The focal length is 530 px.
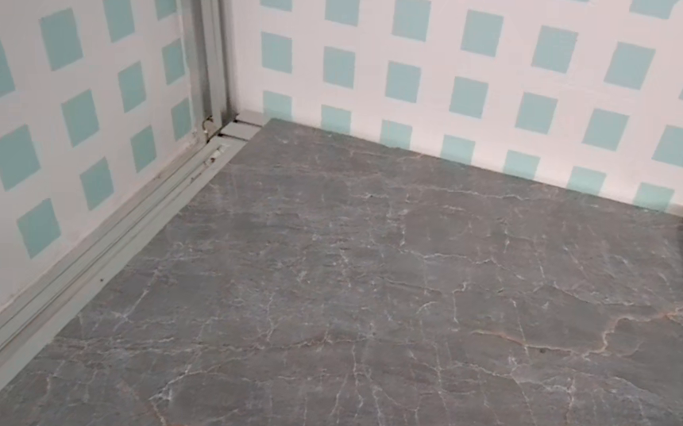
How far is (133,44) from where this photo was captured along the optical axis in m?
0.453

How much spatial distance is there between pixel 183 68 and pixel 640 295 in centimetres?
42.5

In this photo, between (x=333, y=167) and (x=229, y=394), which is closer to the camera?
(x=229, y=394)

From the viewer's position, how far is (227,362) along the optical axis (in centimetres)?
27.7

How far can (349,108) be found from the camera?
522 mm

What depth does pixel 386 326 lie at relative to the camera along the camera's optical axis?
303 mm

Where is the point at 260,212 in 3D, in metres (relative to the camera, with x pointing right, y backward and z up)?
(-0.055, -0.386, -0.002)

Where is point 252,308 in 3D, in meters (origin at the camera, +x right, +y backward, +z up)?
(-0.050, -0.309, -0.053)

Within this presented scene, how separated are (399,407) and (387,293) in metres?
0.081

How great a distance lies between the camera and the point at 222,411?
253mm

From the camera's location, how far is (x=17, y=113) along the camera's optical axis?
0.358m

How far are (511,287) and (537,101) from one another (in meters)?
0.191

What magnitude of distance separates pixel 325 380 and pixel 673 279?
0.259 m

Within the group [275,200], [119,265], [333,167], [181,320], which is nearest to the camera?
[181,320]

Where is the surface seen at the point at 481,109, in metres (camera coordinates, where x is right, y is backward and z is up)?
(0.127, -0.481, 0.083)

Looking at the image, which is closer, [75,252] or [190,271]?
[190,271]

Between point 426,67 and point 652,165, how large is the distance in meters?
0.213

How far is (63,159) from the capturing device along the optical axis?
1.315 ft

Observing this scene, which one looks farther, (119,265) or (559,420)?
(119,265)

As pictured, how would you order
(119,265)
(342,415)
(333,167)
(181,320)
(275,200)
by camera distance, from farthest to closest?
1. (333,167)
2. (275,200)
3. (119,265)
4. (181,320)
5. (342,415)

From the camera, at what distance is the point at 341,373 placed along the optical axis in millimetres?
275

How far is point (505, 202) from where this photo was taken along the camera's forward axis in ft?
1.372

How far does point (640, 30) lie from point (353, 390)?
1.131 ft
